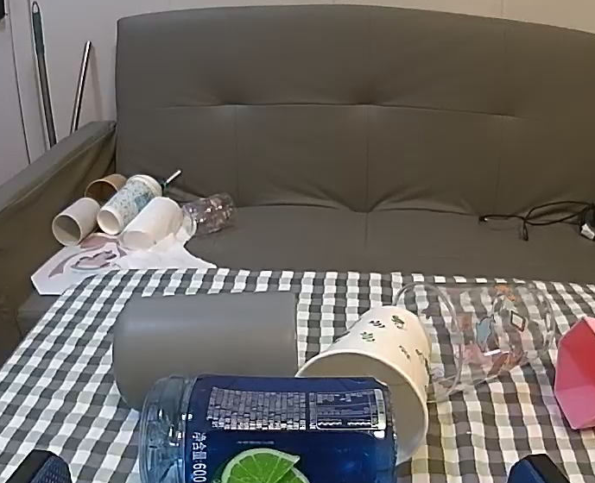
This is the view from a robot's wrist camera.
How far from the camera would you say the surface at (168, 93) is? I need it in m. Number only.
1.160

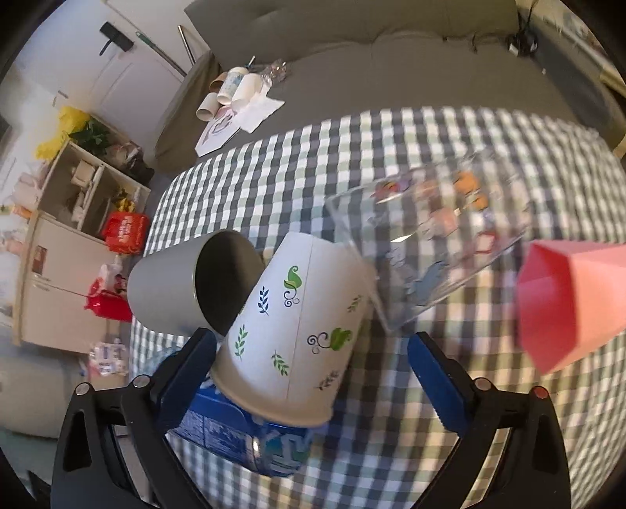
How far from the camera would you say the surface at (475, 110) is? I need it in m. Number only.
0.143

